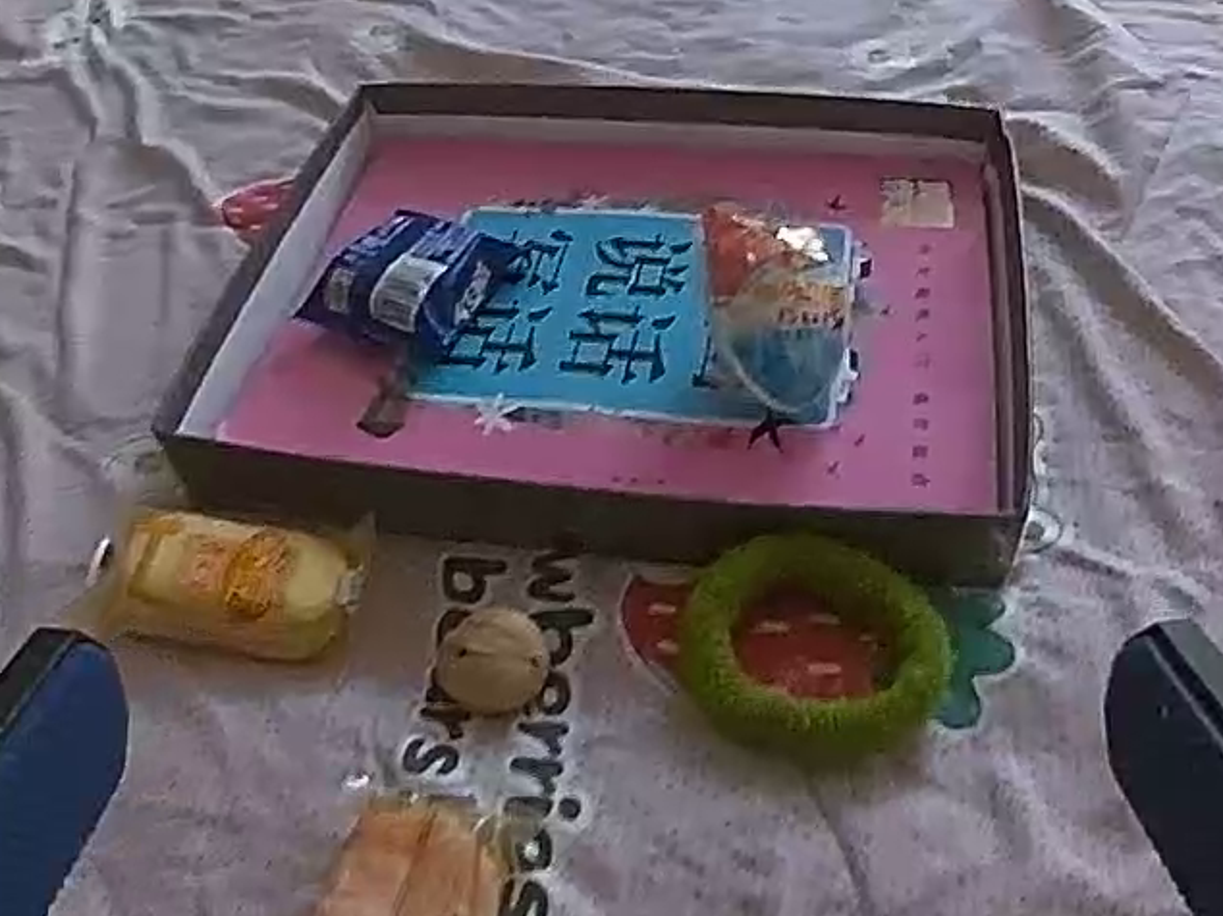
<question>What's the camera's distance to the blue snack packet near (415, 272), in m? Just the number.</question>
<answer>0.462</answer>
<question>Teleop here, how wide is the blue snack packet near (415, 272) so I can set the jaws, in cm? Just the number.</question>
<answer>6.3</answer>
